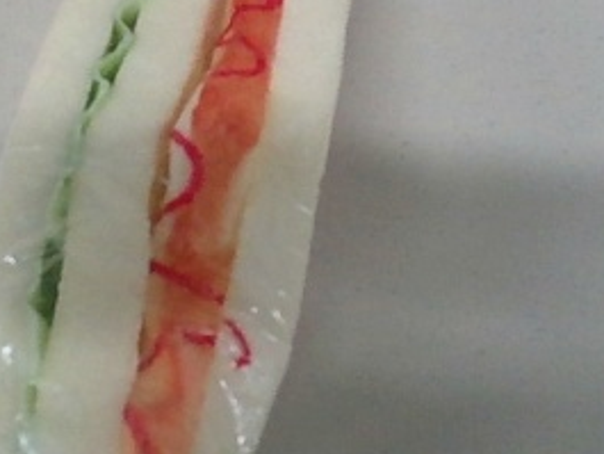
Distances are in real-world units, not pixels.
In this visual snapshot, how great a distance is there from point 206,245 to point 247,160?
0.014 meters

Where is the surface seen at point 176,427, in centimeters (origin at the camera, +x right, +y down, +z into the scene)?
(-1.6, 2.5, 11.2)

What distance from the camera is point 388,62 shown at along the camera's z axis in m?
0.206

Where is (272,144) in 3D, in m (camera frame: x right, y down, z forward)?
(-0.004, -0.012, 0.126)

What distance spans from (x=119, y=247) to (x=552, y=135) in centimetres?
12.9

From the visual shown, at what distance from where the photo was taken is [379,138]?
0.211 meters

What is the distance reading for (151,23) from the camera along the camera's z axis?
0.131 meters

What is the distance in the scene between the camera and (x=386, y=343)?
0.739 feet

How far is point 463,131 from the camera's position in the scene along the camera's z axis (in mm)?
212

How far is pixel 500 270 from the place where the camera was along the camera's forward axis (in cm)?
22.2

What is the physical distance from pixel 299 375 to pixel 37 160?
0.397ft

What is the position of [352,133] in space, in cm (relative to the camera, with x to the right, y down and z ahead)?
(1.1, -2.2, 21.0)

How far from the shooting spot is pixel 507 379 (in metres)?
0.230

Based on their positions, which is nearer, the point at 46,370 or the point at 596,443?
the point at 46,370

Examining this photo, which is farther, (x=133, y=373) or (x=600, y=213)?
(x=600, y=213)

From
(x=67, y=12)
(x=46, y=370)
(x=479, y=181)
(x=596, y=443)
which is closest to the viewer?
(x=46, y=370)

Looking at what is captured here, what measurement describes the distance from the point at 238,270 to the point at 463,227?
10.9cm

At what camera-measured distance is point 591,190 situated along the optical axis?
21.8 centimetres

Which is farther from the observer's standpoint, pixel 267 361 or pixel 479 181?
pixel 479 181

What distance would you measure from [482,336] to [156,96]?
0.128 metres

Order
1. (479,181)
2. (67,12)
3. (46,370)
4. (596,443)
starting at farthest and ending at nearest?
1. (596,443)
2. (479,181)
3. (67,12)
4. (46,370)

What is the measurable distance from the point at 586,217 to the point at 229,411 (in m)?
0.133

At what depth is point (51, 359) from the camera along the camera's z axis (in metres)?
0.111
